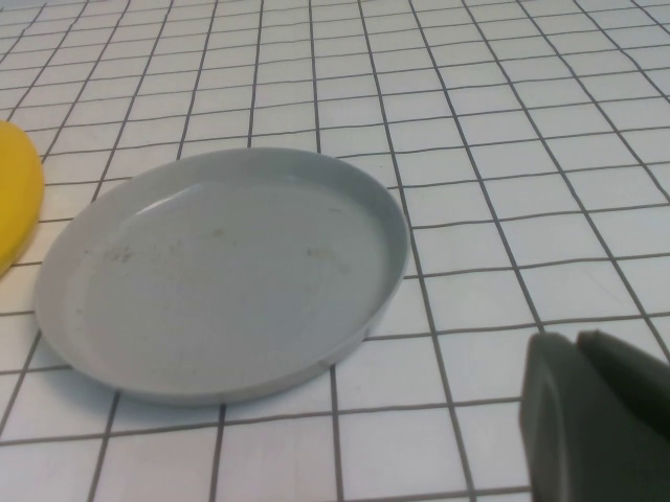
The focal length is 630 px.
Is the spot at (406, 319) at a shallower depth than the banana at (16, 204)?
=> yes
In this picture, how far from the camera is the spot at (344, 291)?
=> about 31.6cm
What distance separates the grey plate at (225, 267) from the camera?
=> about 33.8cm
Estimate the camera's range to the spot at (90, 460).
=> about 26.1cm
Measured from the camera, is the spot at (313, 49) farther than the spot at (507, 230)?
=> yes
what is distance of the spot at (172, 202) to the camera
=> about 38.2cm
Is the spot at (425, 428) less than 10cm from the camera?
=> no
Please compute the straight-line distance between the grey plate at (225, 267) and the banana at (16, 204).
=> about 12.4cm
